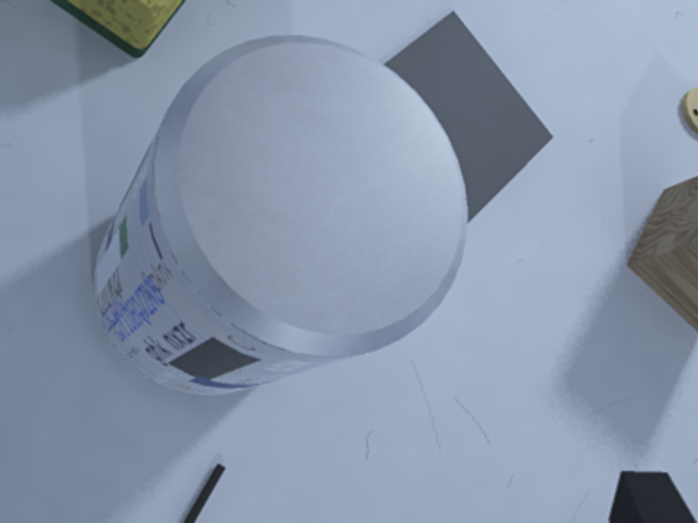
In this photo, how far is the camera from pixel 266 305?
0.15 m

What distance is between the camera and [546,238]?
0.33 metres

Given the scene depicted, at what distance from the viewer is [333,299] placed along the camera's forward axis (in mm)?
158

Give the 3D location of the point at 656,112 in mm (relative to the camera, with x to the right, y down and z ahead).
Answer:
(152, -74, 377)

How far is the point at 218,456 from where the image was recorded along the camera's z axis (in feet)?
0.82

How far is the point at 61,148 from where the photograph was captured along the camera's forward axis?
25.2 cm

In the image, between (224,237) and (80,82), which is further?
(80,82)

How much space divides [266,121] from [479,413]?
17.3 centimetres

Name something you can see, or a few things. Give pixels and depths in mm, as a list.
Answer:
- can (281, 220): 157 mm
- tile (471, 108): 326 mm

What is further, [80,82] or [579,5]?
[579,5]

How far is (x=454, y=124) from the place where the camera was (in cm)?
32.0

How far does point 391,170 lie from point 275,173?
0.03 metres

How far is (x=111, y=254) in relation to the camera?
8.16 inches

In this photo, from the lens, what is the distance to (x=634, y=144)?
14.37 inches

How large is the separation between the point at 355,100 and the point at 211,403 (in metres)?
0.12

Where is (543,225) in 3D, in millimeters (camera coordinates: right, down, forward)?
(84, -15, 330)

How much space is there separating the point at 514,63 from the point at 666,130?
0.09 metres
